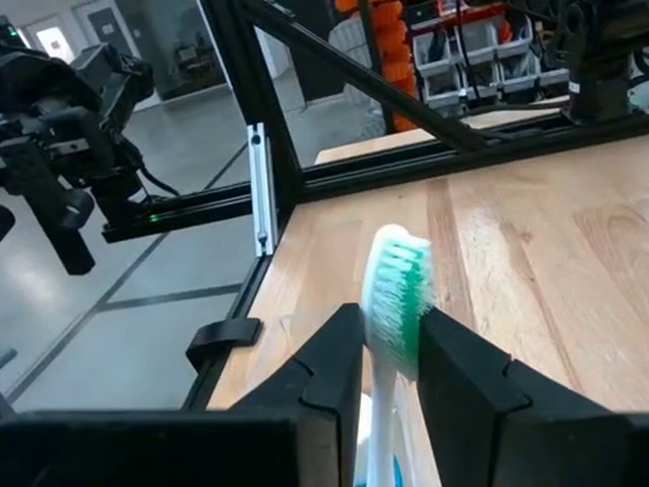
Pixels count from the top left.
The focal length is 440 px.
> Guess how far point column 179, row 114 is from the lens. Round it.
17 ft
> ok so point column 115, row 273 and point column 223, row 214, which one is further away from the camera in this shot
point column 115, row 273
> nearer the camera? point column 168, row 117 or point column 578, row 175
point column 578, row 175
> What's the distance to point column 384, row 73 from the camera position? Round it.
8 ft
> Point column 179, row 114 from point column 115, row 273, distance? Round it.
10 ft
> Would you say point column 492, row 365 lies more than 0.15 ft from where the camera is? Answer yes or no.
yes
